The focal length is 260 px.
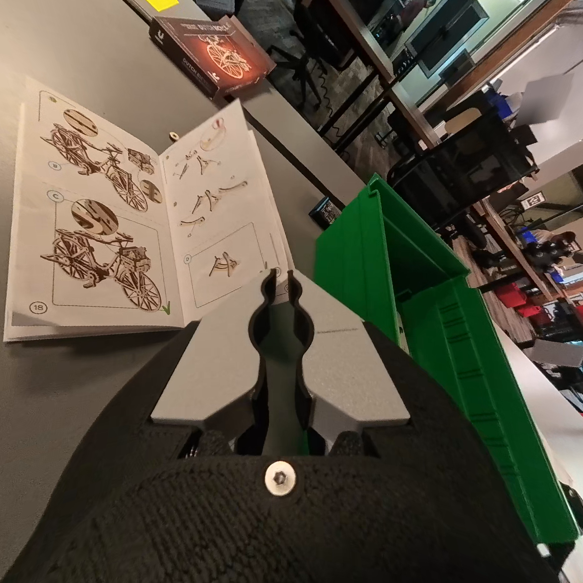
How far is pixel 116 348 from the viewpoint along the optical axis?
154 millimetres

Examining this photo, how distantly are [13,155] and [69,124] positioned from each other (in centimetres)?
3.9

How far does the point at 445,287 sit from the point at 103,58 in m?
0.471

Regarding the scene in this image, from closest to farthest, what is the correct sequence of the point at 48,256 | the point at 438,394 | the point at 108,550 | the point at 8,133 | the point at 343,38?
1. the point at 108,550
2. the point at 438,394
3. the point at 48,256
4. the point at 8,133
5. the point at 343,38

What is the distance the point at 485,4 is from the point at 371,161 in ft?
12.594

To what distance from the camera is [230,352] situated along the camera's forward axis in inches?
3.25

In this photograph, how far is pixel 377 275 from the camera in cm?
20.8

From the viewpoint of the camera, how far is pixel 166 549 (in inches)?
1.60

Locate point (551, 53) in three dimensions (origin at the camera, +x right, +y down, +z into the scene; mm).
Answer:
(4326, -3954, 4611)

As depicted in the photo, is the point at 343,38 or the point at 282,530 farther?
the point at 343,38

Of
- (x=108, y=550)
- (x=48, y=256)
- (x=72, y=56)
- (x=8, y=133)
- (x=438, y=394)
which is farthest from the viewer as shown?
(x=72, y=56)

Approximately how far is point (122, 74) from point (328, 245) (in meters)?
0.266

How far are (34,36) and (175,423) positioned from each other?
0.330 metres

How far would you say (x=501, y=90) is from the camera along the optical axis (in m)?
4.984

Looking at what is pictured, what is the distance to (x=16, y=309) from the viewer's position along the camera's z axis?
0.115 m

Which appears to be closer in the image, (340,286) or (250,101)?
(340,286)

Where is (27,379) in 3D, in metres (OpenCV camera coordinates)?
(-0.129, 0.043, 0.124)

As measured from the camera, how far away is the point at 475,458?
5.7 cm

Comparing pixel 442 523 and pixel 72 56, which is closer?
pixel 442 523

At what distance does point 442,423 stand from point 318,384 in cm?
3.0

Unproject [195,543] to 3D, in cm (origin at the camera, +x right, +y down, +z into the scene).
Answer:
(-1.5, 4.1, 4.1)

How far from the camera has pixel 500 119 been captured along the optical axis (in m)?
1.438

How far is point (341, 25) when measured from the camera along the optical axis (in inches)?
72.10
